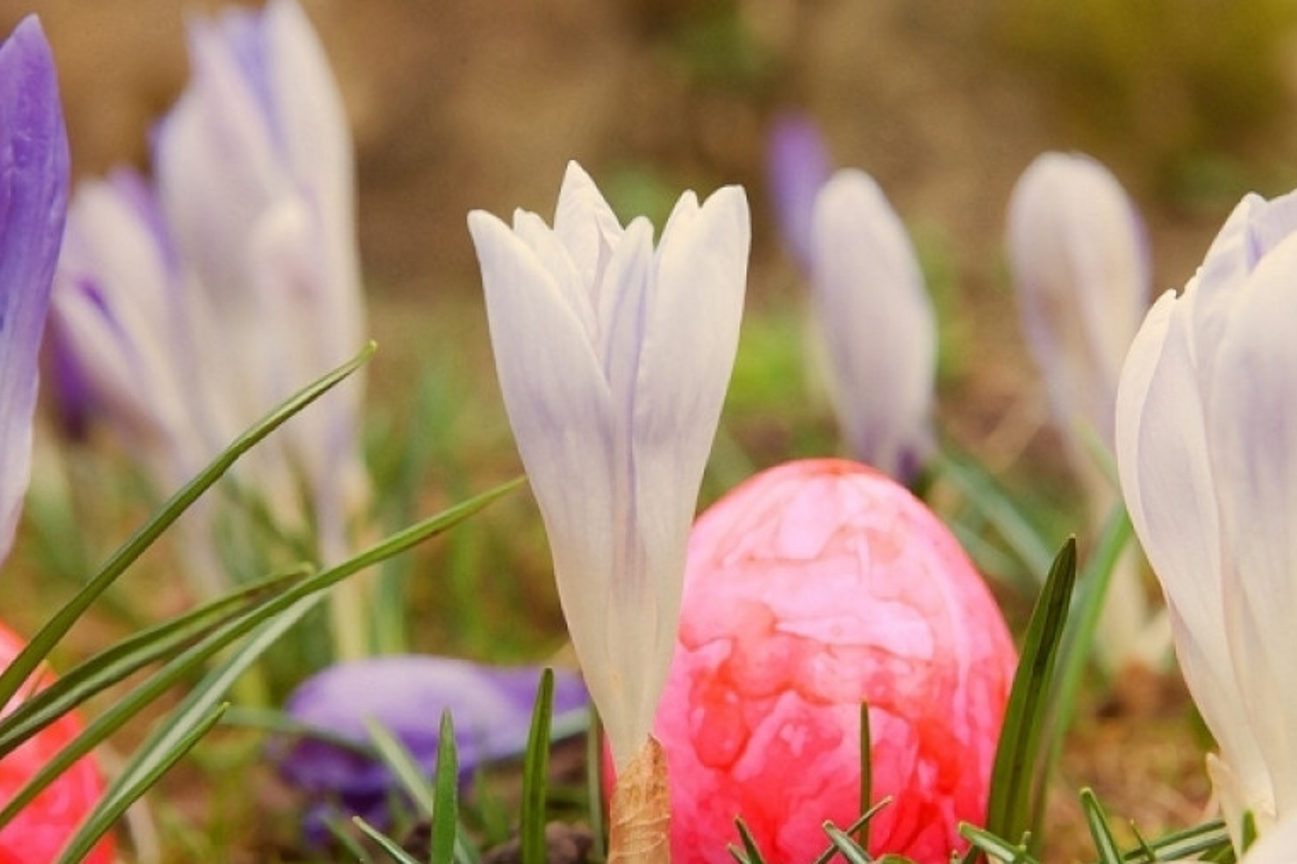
Estimate, in the real 3D scene, the distance from the white crocus flower at (1267, 479) to the marbled pink egg at (812, 665). Give it in millimeters. Roughly is fine. approx 78 millimeters
Estimate, in the real 3D scene, the distance from the thin green leaf at (132, 558) to the spot at (1294, 532). Give it in millimeters. Roughly is fine. approx 124 millimeters
Estimate, in the real 3D scene, the distance from the spot at (1268, 460) to the spot at (1251, 599). Give it in millimeters. Roughly is fine. approx 15 millimeters
